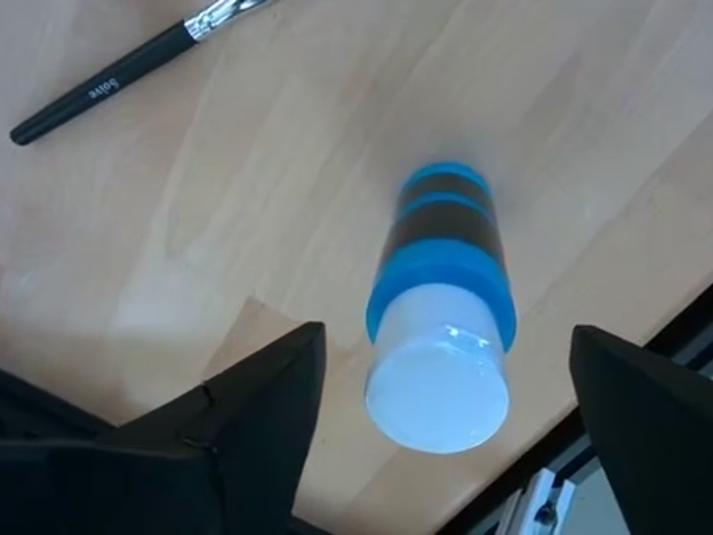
Would you need to slide right to line up with the dark brush located at <161, 52>?
Answer: no
Which direction and how far sideways to align the fingertips with the white cap located at <439, 326> in inches?
Answer: left by 0.1 inches
I need the approach-axis distance from the fingertips to the dark brush located at <161, 52>. I need it in inches.
Answer: 3.1 inches
Up-down offset from the TCP line to the white cap located at <439, 326>, per the wrist camera in inches?
Answer: up by 0.5 inches
Per the end effector's camera, does it need to go up or down to point at the dark brush located at <161, 52>?
Answer: up
